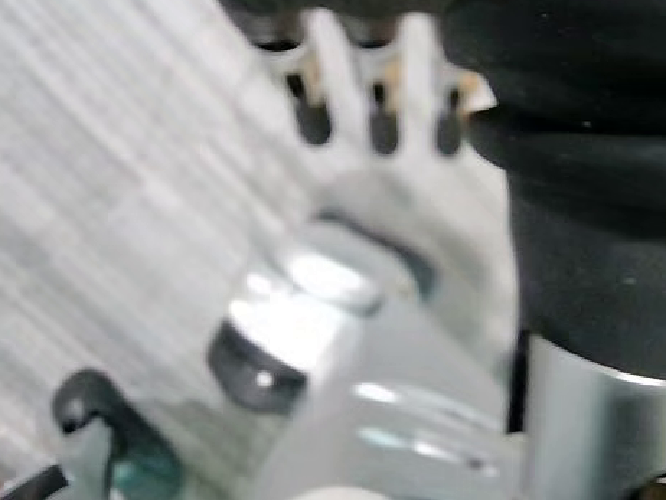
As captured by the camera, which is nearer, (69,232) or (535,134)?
(535,134)

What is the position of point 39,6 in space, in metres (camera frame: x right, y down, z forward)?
(-0.307, -0.259, 0.503)

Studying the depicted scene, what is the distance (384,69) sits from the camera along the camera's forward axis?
0.151 metres

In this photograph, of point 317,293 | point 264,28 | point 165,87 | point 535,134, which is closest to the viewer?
point 535,134

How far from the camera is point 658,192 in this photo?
0.180 ft

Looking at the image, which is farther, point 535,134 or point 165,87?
point 165,87

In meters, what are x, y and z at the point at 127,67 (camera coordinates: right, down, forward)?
(-0.224, -0.204, 0.516)

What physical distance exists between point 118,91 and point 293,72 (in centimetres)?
45.2

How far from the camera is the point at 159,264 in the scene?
54.4cm

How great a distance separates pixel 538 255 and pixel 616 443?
0.122 feet

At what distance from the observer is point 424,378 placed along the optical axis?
17.4 centimetres

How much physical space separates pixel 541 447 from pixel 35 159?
0.584 metres

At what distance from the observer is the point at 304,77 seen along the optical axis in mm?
149

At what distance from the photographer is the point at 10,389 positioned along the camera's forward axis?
1.797 feet

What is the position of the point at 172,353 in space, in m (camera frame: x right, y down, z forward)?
(-0.187, 0.123, 0.557)

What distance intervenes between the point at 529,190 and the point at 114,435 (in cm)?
57.2

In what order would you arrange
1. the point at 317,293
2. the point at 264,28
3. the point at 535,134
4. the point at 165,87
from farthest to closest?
1. the point at 165,87
2. the point at 317,293
3. the point at 264,28
4. the point at 535,134

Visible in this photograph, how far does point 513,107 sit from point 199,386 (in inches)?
22.08

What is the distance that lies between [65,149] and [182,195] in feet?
0.416

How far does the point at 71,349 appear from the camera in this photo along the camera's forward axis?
55.0cm

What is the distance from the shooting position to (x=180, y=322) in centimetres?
55.3

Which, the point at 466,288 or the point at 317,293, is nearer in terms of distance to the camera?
the point at 317,293

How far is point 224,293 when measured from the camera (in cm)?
55.1
